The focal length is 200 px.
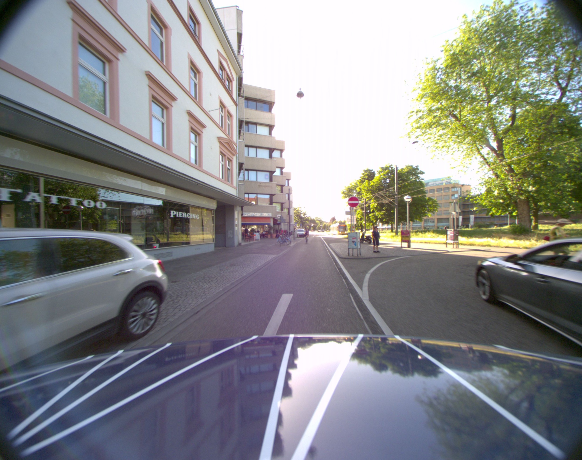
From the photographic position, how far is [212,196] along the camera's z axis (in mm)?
12166

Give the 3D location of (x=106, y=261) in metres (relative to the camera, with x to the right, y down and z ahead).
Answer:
(-2.47, 0.39, 2.71)

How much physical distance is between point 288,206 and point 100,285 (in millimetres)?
53404

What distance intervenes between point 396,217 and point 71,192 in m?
37.5

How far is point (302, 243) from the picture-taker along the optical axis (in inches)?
946

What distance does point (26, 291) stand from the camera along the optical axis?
1895 millimetres

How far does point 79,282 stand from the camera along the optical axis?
8.34 ft

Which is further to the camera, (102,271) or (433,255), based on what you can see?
(433,255)

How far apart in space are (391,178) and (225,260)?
115 ft

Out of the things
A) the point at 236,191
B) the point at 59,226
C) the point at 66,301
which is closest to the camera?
the point at 66,301

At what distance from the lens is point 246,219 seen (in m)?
33.0

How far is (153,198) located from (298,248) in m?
11.7

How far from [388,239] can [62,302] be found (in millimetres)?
29492

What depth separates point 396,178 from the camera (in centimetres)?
3587

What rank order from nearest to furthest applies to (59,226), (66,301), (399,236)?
1. (66,301)
2. (59,226)
3. (399,236)

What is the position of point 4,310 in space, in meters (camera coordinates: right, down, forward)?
(-2.42, 0.66, 1.71)

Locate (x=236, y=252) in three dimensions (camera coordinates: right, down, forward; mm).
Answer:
(-3983, 1425, 14699)

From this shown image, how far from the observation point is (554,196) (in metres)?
19.0

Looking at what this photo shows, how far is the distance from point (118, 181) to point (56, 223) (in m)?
6.51

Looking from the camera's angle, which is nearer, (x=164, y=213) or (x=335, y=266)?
(x=335, y=266)

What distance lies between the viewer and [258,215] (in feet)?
110

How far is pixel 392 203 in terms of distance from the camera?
125ft

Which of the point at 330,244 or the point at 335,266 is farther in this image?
the point at 330,244
